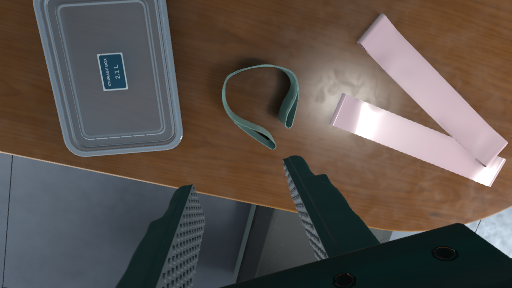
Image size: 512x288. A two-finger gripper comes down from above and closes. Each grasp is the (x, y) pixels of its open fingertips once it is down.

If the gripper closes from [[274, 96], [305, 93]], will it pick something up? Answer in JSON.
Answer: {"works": true}

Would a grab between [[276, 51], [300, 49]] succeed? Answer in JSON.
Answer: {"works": false, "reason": "misses"}

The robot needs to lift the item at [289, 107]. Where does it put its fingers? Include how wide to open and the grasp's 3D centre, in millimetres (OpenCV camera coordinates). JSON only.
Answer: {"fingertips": [[277, 96], [303, 92]], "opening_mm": 37, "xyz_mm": [48, -70, 454]}

